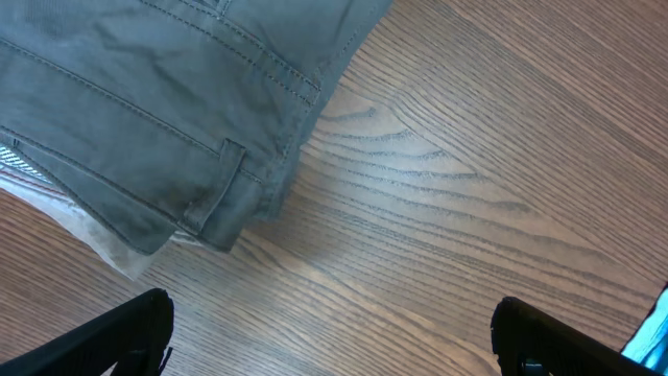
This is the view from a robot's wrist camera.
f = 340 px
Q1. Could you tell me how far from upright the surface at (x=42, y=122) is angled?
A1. about 79 deg

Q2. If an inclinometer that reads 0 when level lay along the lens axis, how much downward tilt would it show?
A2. about 81 deg

